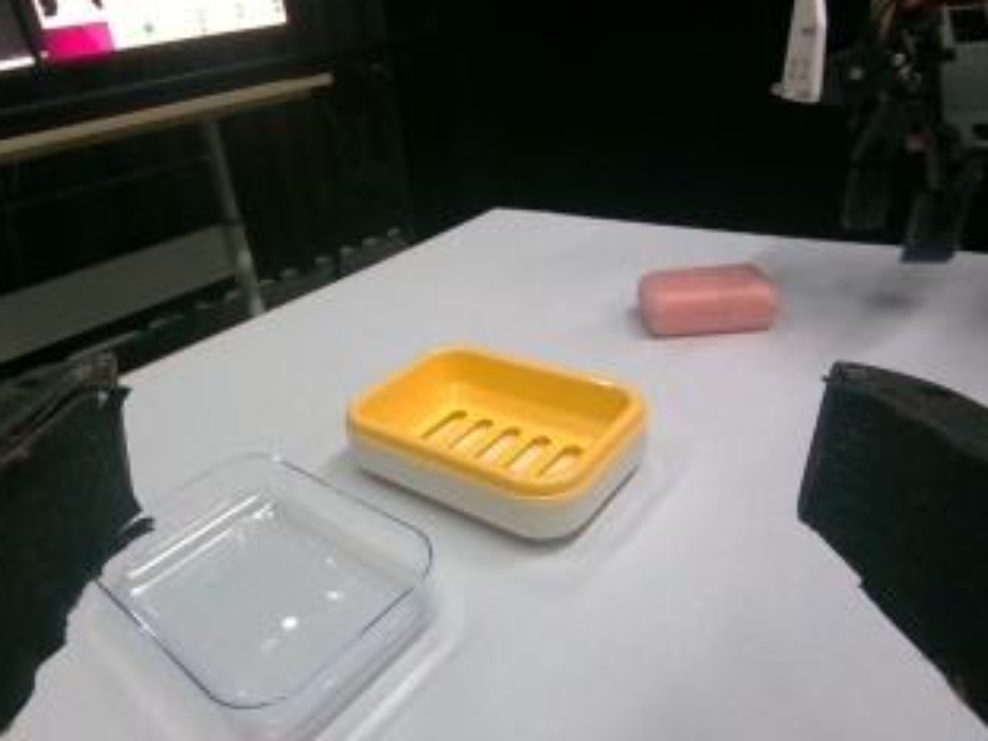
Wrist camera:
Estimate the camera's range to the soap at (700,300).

~42.8 cm

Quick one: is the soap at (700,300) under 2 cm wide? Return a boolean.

false

